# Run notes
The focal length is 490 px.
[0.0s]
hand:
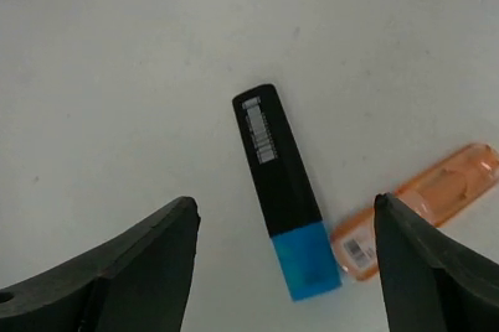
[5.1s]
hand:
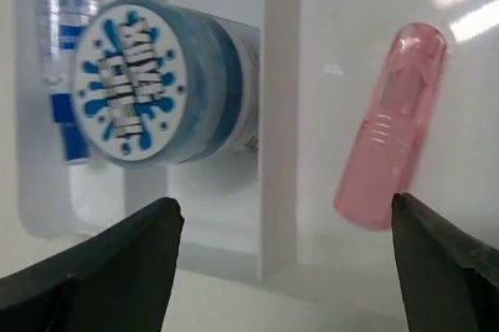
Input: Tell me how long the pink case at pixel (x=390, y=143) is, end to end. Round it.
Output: Roughly 9 cm
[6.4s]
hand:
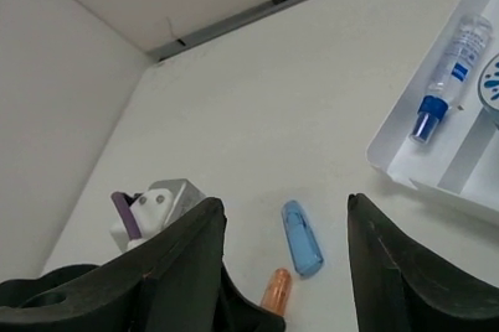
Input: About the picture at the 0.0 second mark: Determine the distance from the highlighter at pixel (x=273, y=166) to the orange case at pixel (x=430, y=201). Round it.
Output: Roughly 7 cm
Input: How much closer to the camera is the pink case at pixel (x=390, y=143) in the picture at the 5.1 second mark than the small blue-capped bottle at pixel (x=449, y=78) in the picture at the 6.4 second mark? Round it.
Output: 23 cm
